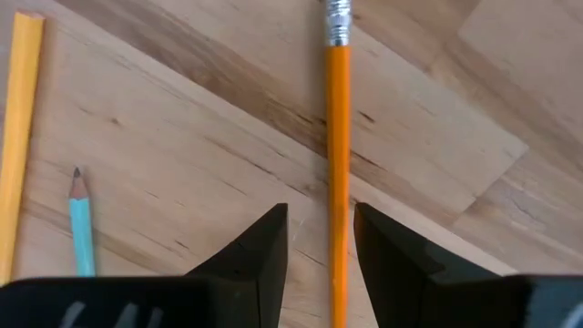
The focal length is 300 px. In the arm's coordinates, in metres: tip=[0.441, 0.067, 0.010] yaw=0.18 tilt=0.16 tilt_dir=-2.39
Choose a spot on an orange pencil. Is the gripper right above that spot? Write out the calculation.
Orange pencil: pixel (338, 155)
Where the gripper would land: (326, 198)
Error right in the picture ≈ 0.003 m
Error up in the picture ≈ 0.019 m
Picture right, in the arm's axes = (cos(yaw), sin(yaw)) = (cos(0.18), sin(0.18)) = (0.984, 0.179)
Picture up, in the arm's axes = (-sin(yaw), cos(yaw)) = (-0.179, 0.984)
Move = error right * picture right + error up * picture up = 0.003 * (0.984, 0.179) + 0.019 * (-0.179, 0.984) = (0.000, 0.019) m
Goal = tip + move = (0.441, 0.067) + (0.000, 0.019) = (0.441, 0.086) m
Distance to move = sqrt(0.000^2 + 0.019^2) = 0.019 m
Lined up (within 0.02 m)? 0.019 < 0.02, so yes
